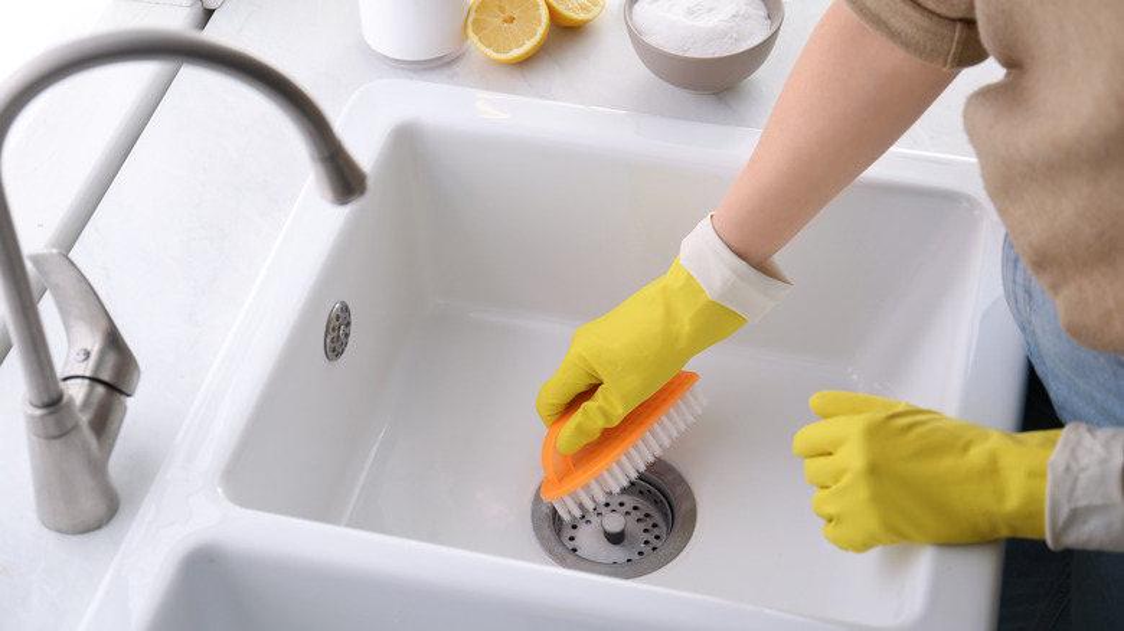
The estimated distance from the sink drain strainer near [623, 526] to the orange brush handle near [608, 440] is 6 cm.
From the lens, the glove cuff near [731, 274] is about 111 cm away.
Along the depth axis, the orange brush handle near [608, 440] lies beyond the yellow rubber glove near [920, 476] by 19 cm.
